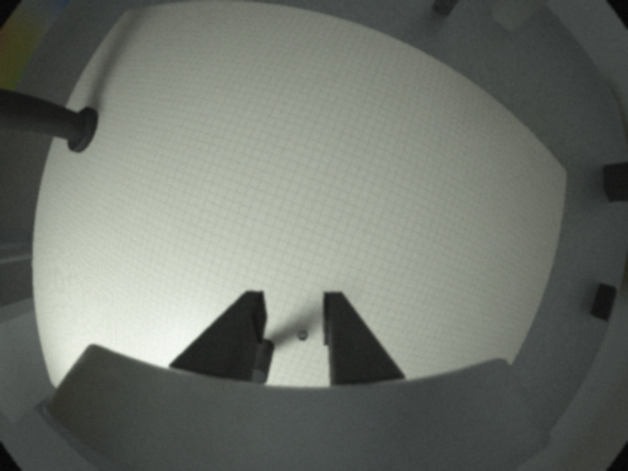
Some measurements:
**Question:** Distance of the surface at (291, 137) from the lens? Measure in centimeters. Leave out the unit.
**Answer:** 27.4

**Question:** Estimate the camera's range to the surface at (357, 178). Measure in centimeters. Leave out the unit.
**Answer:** 28.0

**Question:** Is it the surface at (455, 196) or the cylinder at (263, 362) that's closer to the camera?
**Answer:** cylinder at (263, 362)

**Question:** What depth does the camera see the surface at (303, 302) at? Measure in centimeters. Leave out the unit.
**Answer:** 28.8

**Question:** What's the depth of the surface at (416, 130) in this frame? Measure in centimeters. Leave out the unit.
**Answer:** 27.9

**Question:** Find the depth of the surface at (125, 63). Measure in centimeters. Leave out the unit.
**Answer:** 25.0

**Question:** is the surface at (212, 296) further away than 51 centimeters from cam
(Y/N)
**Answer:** N

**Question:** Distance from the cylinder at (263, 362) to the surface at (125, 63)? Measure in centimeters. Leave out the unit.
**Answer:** 55.9

